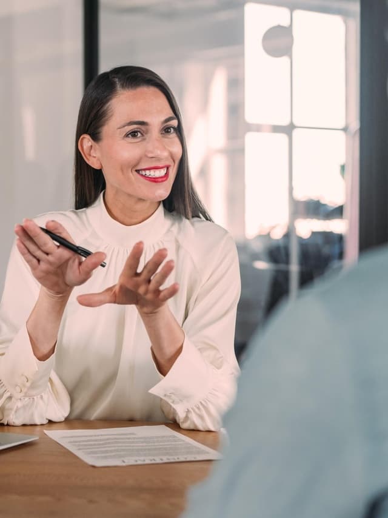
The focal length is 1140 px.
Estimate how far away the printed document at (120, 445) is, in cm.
163.0
